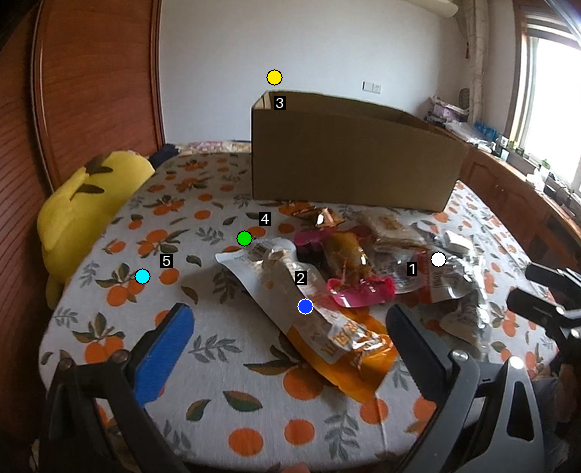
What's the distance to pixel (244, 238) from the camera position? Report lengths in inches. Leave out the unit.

9.6

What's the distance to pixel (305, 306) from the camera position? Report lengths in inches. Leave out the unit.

6.3

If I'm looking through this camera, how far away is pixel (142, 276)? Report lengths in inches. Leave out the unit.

7.5

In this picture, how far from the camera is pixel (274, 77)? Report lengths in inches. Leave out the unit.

63.3

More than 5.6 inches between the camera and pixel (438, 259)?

Yes

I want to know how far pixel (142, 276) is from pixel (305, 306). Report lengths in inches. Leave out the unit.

6.2

